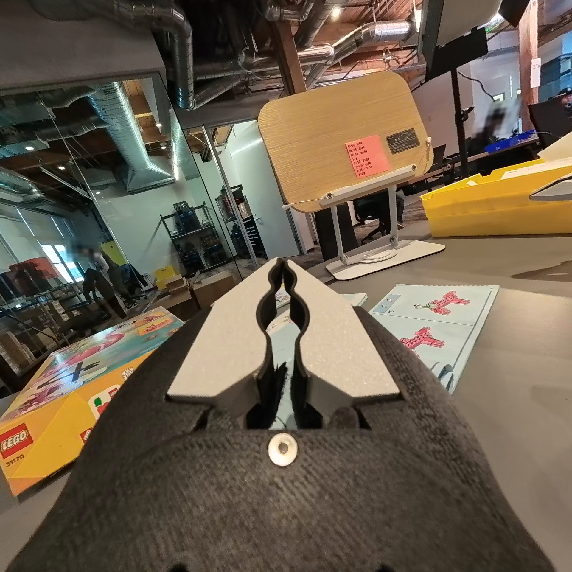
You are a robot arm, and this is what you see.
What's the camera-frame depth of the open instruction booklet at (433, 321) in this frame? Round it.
From the lens, the open instruction booklet at (433, 321) is about 0.3 meters away.
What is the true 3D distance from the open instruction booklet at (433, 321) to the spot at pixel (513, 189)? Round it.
A string stretched from the open instruction booklet at (433, 321) to the spot at pixel (513, 189) would measure 0.3 meters.
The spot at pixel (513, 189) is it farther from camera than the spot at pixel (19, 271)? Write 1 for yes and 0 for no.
0
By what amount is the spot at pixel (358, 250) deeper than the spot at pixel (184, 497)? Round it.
Along the optical axis, the spot at pixel (358, 250) is offset behind the spot at pixel (184, 497) by 0.6 meters.
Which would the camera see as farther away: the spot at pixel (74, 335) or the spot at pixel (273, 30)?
In terms of distance to the camera, between the spot at pixel (74, 335) and the spot at pixel (273, 30) the larger belongs to the spot at pixel (74, 335).
